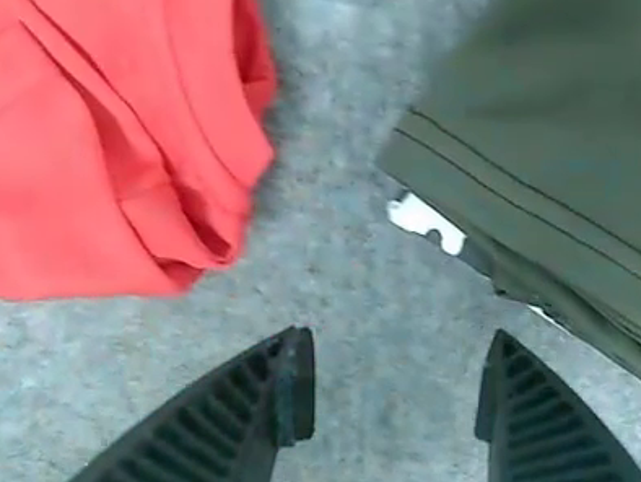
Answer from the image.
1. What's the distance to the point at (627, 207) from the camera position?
20.5 cm
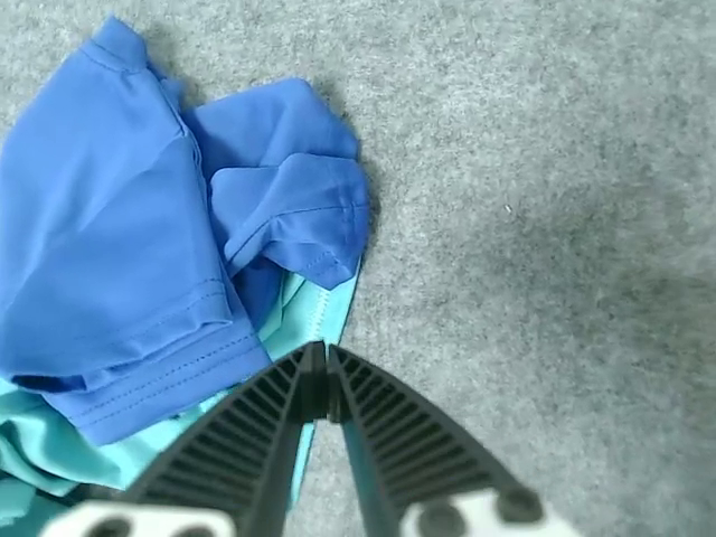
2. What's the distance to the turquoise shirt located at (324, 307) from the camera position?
17.8 cm
